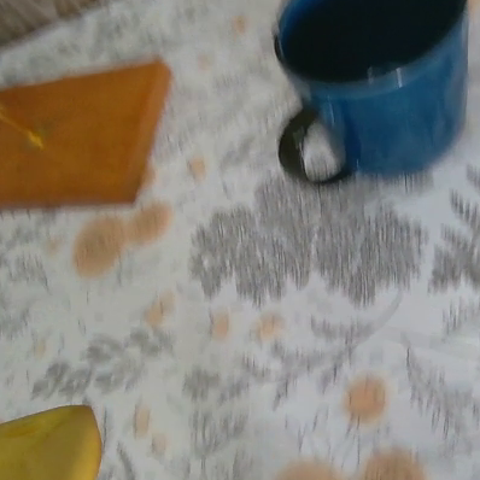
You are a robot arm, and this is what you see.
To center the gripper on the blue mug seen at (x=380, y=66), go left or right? right
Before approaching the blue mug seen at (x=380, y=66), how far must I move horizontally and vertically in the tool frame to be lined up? right by 0.048 m and up by 0.051 m
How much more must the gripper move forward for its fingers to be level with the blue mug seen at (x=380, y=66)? approximately 0.217 m
